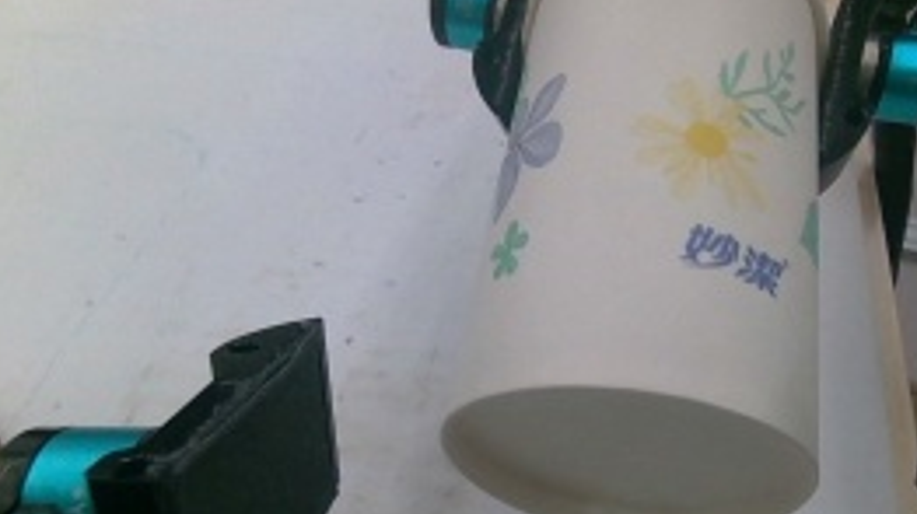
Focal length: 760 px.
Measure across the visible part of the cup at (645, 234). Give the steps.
Actual size ~ 4.7 cm
Endpoints: (491, 232), (816, 238)
Size in the image = sqrt((816 - 491)**2 + (238 - 232)**2) = 325 px
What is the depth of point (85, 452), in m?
0.077
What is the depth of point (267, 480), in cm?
8.2
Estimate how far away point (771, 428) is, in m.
0.092
